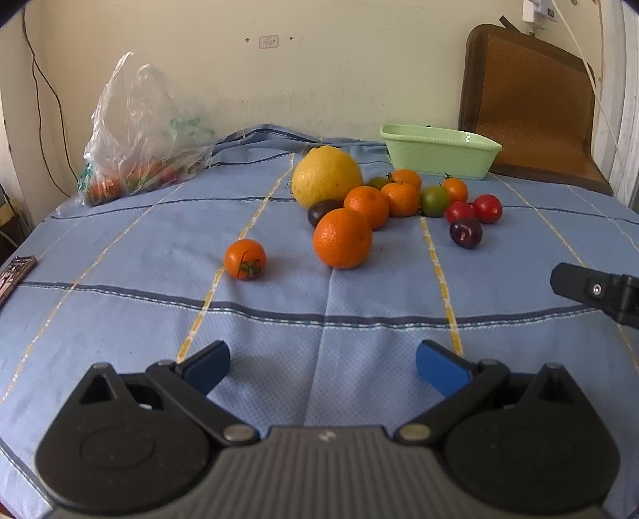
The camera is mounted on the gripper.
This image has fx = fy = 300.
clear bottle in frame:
No.
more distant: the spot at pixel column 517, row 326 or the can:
Not in frame.
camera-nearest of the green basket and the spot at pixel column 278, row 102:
The green basket.
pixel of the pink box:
Not visible.
